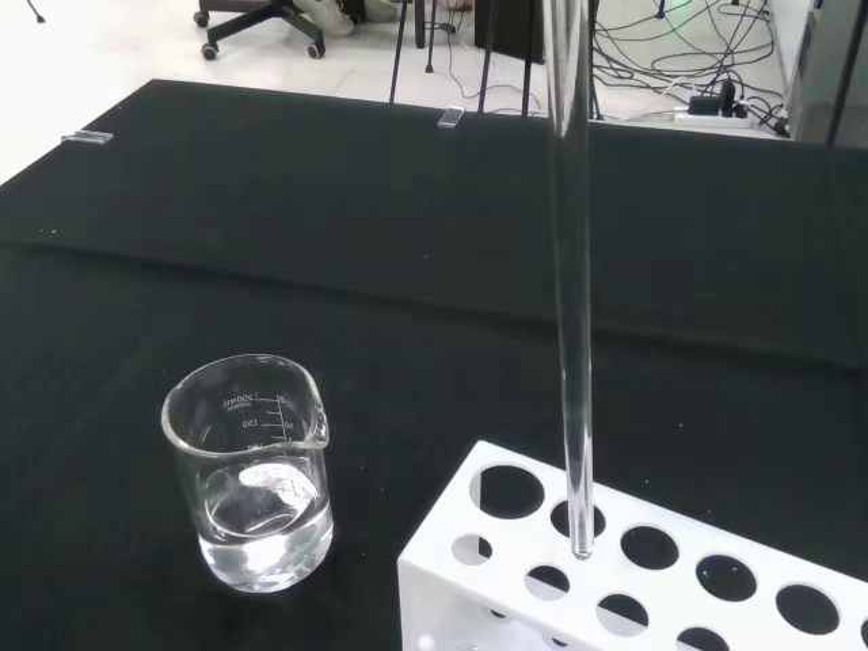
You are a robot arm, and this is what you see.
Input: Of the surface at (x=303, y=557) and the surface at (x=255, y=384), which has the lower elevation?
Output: the surface at (x=303, y=557)
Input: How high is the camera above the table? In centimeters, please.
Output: around 35.2 centimetres
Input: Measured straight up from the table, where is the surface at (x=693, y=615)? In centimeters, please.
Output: around 9.0 centimetres
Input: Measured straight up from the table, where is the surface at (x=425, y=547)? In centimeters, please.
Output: around 9.0 centimetres
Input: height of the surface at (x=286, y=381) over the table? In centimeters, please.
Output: around 8.8 centimetres
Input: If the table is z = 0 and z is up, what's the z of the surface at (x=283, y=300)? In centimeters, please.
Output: around 0.0 centimetres
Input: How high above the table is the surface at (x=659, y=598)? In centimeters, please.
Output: around 9.0 centimetres
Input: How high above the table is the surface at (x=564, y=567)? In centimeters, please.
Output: around 9.0 centimetres
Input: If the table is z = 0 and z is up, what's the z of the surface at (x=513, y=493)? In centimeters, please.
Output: around 7.1 centimetres
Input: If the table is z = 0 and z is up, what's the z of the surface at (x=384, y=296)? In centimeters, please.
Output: around 0.0 centimetres
